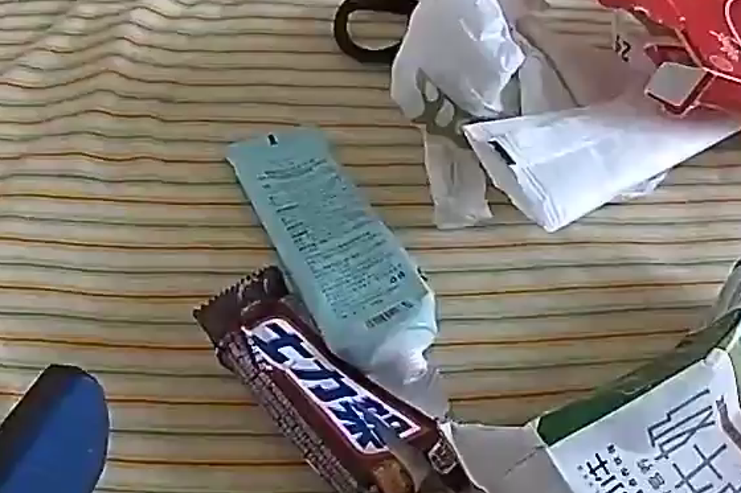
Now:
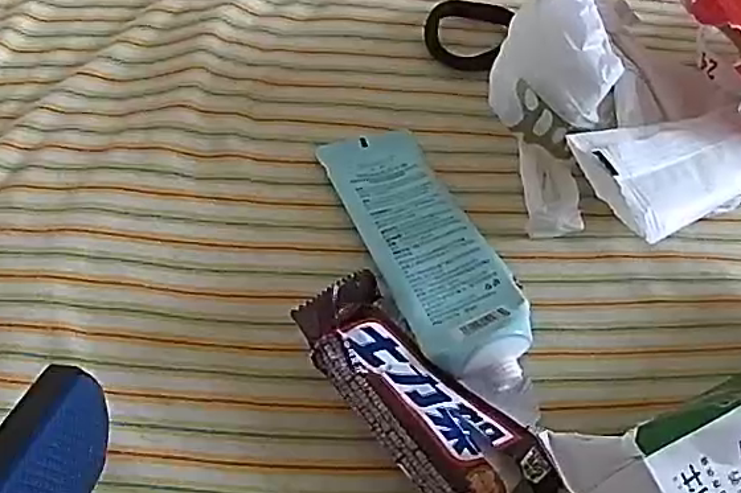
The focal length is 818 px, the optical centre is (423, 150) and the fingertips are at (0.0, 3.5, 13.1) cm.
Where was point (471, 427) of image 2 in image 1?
[376, 420]
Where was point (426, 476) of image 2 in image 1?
[332, 470]
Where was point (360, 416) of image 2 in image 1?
[265, 412]
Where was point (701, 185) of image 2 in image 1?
[605, 170]
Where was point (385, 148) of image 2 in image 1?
[293, 144]
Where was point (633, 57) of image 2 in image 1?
[539, 43]
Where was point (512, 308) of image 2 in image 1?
[416, 300]
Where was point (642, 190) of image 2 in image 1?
[540, 178]
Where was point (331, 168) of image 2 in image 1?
[240, 167]
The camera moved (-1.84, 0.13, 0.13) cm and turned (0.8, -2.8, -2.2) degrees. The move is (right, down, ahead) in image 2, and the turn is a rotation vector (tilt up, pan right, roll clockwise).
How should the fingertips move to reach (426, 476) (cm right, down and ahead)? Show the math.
Match in image 1: (332, 470)
Lens distortion: too large to triangulate
Estimated depth ≈ 20.6 cm
Right of the camera ≈ 0.1 cm
Down from the camera ≈ 8.7 cm
From the fingertips = (right, down, depth) − fingertips = (0.1, 8.7, 20.6) − (0.0, 3.5, 13.1) = (0.1, 5.2, 7.5) cm
Would closing now pinch that exact spot? no
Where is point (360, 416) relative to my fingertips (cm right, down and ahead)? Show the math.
Match in image 1: (265, 412)
Lens distortion: too large to triangulate
Estimated depth ≈ 22.8 cm
Right of the camera ≈ -1.8 cm
Down from the camera ≈ 7.7 cm
From the fingertips = (right, down, depth) − fingertips = (-1.8, 7.7, 22.8) − (0.0, 3.5, 13.1) = (-1.8, 4.2, 9.7) cm
Would closing now pinch that exact spot? no
